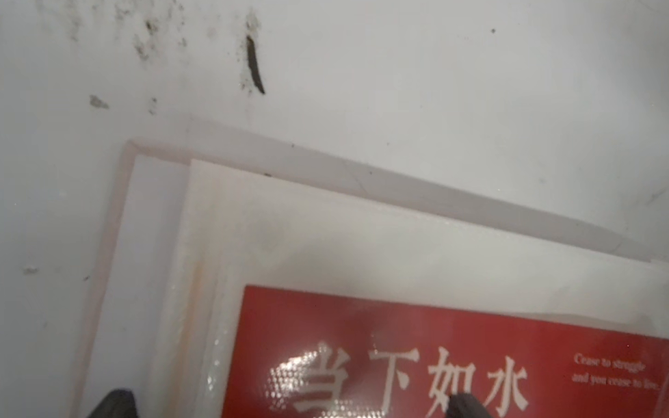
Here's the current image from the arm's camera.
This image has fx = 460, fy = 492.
From the lens, pixel (235,304) is about 0.104 m away.
In this image, the depth of pixel (211,150) is roughly 0.110 m.
Pixel (392,98) has a depth from the camera of 0.131 m.
For pixel (163,253) versus pixel (366,69), the deeper object is pixel (366,69).
Measured from the camera, pixel (364,293) is 0.118 m away.
The estimated distance from pixel (163,253) to pixel (87,120) is 0.033 m.
The camera depth at pixel (87,120) is 0.098 m.
